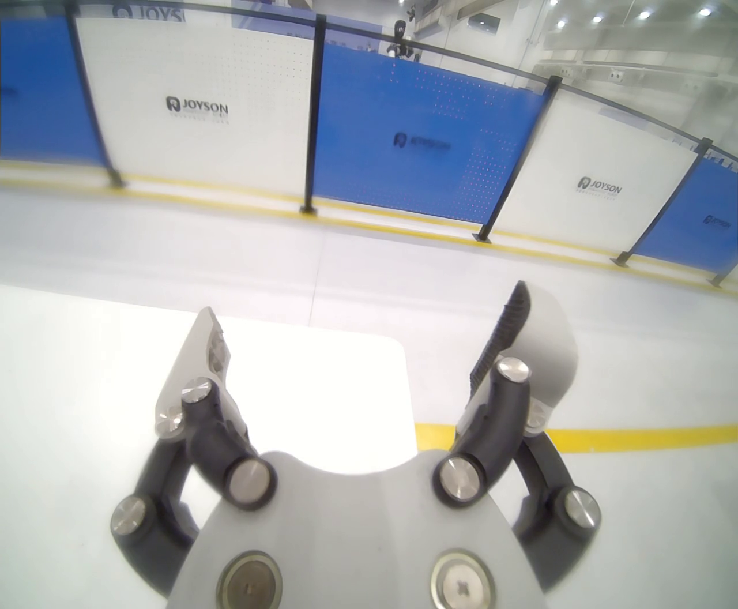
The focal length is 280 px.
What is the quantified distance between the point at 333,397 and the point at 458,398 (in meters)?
0.879

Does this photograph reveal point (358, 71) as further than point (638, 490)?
Yes

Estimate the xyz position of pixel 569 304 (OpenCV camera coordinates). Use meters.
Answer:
(1.350, 0.069, 1.730)

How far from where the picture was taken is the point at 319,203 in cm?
209.1

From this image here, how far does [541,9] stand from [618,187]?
4.545 ft

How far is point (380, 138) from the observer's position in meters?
1.813

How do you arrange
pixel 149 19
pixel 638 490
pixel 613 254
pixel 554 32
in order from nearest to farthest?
pixel 638 490, pixel 149 19, pixel 554 32, pixel 613 254

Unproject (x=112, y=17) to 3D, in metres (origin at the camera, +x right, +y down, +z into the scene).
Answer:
(-1.397, -1.560, 1.360)

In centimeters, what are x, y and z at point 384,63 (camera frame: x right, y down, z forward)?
(14.2, -134.4, 156.1)

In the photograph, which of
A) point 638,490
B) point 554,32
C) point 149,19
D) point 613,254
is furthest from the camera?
point 613,254

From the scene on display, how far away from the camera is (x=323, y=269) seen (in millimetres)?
1600

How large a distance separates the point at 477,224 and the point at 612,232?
1.254 m

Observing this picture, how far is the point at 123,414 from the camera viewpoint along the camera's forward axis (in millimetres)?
331

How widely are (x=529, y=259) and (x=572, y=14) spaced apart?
5.118 ft

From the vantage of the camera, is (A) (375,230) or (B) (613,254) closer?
(A) (375,230)

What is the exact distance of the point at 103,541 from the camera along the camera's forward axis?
238 millimetres

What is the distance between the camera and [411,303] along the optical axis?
1503 millimetres

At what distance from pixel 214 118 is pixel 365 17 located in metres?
1.099

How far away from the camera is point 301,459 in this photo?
32.9 centimetres

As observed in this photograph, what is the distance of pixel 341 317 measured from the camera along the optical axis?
1.349 meters

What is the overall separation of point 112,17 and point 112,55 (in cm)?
20.3

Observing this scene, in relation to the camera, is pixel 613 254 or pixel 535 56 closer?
pixel 535 56

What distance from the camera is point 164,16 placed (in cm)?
138.0
